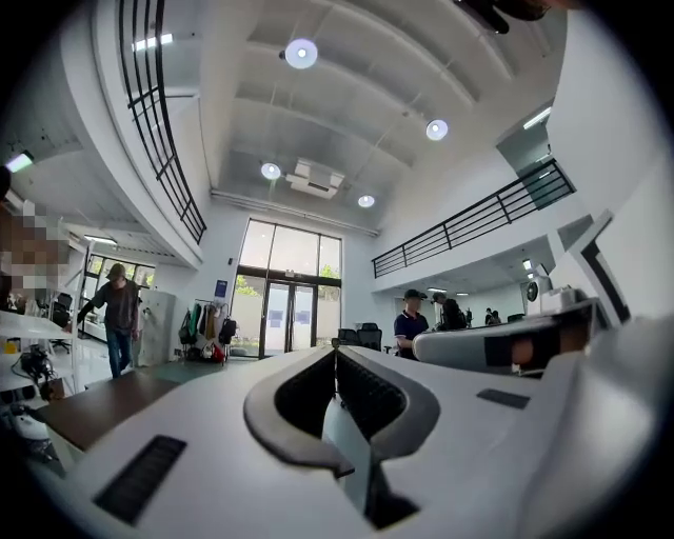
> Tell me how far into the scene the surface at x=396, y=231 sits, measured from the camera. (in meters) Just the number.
5.24
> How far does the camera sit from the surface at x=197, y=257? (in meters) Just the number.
3.37
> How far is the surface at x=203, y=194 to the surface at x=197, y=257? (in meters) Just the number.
1.81
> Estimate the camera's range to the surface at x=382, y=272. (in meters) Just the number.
5.66
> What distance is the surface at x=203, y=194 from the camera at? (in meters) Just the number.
3.48
